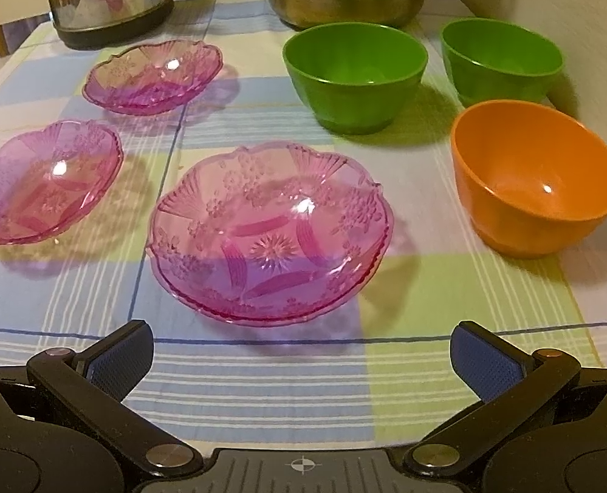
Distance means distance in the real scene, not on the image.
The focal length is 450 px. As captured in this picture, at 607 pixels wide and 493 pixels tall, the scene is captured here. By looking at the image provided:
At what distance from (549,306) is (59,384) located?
0.34 m

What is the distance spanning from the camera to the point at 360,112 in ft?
1.38

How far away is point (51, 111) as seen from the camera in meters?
0.53

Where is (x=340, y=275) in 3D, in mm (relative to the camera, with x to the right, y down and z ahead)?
(27, 21, 328)

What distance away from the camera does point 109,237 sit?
1.252 feet

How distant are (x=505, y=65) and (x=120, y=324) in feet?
1.68

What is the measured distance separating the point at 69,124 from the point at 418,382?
1.406ft

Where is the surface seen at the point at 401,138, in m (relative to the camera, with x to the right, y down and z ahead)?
(0.101, -0.110, 0.453)

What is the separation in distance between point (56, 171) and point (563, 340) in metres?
0.51

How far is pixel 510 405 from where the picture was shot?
7.1cm

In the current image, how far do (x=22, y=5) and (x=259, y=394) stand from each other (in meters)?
1.84

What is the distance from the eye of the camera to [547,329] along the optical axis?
0.989 ft

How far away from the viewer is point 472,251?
1.162ft

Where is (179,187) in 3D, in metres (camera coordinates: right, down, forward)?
(-0.102, -0.047, 0.362)

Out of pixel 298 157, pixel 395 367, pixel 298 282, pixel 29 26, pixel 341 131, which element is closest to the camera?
pixel 395 367

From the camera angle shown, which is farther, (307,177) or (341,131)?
(341,131)

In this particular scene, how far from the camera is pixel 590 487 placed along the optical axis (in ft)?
0.15

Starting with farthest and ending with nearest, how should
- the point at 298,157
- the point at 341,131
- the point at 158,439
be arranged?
the point at 341,131 > the point at 298,157 > the point at 158,439

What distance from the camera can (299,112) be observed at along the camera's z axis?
19.42 inches

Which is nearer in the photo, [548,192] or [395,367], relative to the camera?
[395,367]

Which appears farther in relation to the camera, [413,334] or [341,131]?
[341,131]

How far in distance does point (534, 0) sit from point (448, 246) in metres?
0.42

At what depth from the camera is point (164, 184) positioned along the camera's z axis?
427 millimetres
